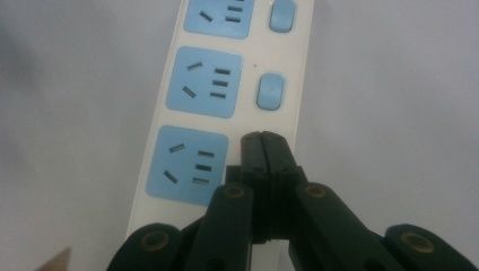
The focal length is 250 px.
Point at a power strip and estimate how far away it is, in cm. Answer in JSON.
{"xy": [232, 87], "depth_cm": 12.1}
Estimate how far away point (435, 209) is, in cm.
13.8
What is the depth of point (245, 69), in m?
0.122
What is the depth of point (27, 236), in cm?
13.9
